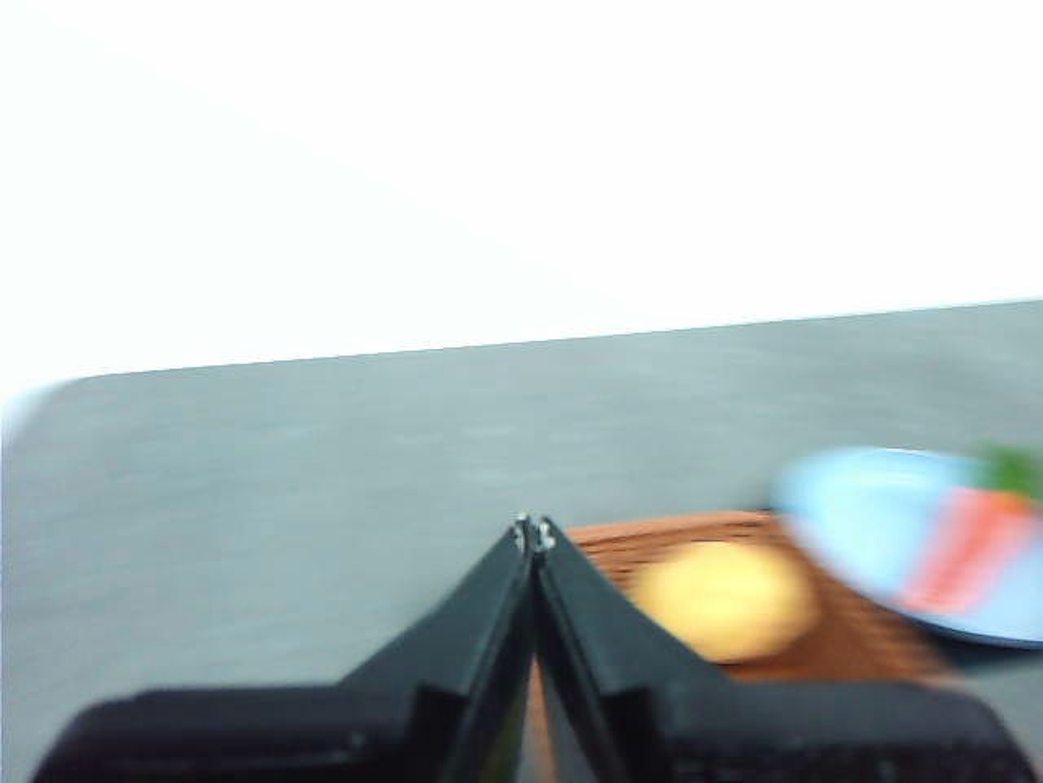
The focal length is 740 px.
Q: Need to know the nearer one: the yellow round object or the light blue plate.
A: The yellow round object.
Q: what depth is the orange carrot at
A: 51.3 cm.
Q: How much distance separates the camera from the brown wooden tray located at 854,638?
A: 38.3 cm.
